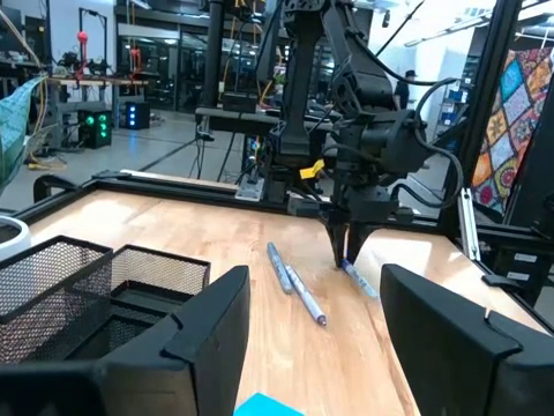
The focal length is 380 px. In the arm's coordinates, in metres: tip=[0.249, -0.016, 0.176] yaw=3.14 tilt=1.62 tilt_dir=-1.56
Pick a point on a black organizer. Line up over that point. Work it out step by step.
Black organizer: at (68, 288)
Going straight down, the gripper lands: below the image
Error right in the image ≈ -0.173 m
Error up in the image ≈ 0.185 m
Image right, in the arm's axes = (cos(yaw), sin(yaw)) = (cos(3.14), sin(3.14)) = (-1.000, 0.002)
Image up, in the arm's axes = (-sin(yaw), cos(yaw)) = (-0.002, -1.000)
Move = error right × image right + error up × image up = -0.173 × (-1.000, 0.002) + 0.185 × (-0.002, -1.000) = (0.173, -0.185) m
Goal = tip + move = (0.249, -0.016) + (0.173, -0.185) = (0.422, -0.201) m
Distance to move = √(0.173² + (-0.185)²) = 0.253 m
Lined up before moving (within 0.02 m)? 0.253 ≥ 0.02, so no
